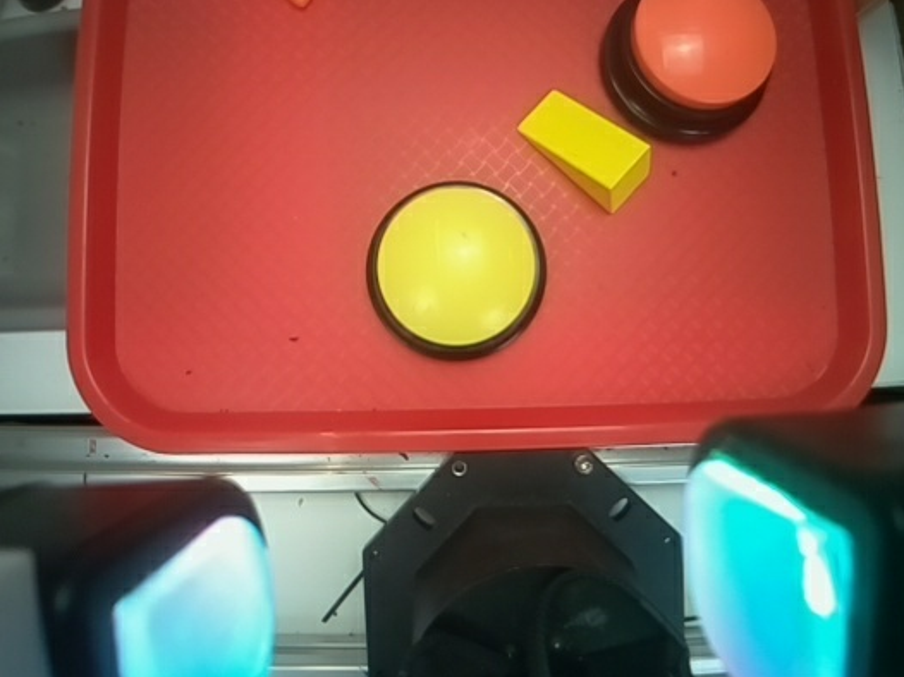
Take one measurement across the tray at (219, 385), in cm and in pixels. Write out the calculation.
Physical size ≈ 43.6 cm
Opposite edges: (73, 170), (872, 170)
Size in pixels = 872 - 73 = 799 px
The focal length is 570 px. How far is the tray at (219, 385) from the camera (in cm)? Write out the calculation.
Depth = focal length × physical size / size in pixels = 570 × 43.6 / 799 = 31.1 cm
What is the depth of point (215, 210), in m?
0.305
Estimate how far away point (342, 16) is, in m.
0.312
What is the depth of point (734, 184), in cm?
31.2
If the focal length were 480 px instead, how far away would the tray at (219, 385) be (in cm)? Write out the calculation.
Depth = focal length × physical size / size in pixels = 480 × 43.6 / 799 = 26.2 cm
